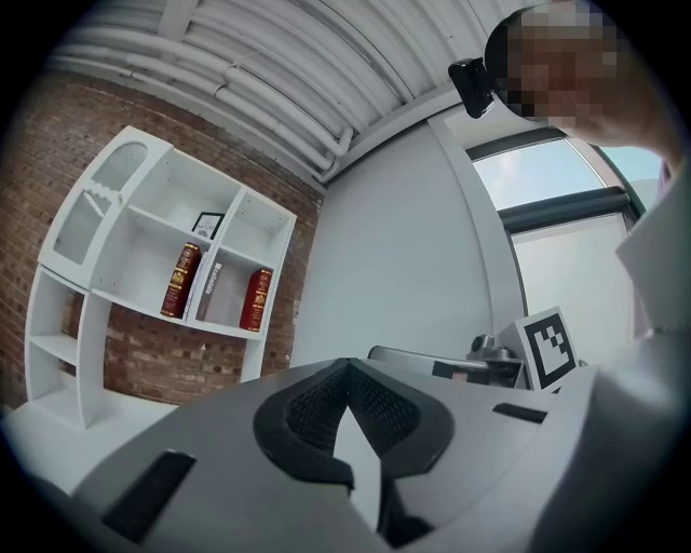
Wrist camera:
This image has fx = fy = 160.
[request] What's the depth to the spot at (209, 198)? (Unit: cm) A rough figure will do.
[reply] about 68 cm
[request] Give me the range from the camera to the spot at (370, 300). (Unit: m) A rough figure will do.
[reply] about 0.73 m
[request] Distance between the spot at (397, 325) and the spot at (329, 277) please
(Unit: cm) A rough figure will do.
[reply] about 53 cm
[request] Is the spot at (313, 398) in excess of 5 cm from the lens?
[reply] yes
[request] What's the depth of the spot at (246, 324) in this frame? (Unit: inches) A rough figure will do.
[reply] about 24 in
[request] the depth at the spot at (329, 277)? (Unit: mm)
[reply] about 993 mm
